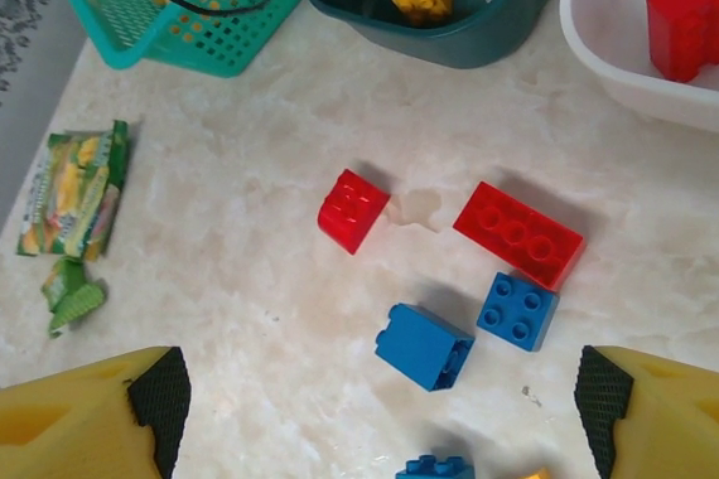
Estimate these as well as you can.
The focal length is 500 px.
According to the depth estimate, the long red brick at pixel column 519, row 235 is 0.27 m from the camera.
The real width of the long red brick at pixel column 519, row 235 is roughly 0.03 m.
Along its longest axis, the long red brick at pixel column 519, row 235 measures 0.07 m.
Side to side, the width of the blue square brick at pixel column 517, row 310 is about 0.03 m.
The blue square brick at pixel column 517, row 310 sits 0.26 m from the camera.
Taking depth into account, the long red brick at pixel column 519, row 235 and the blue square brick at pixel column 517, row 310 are 0.04 m apart.
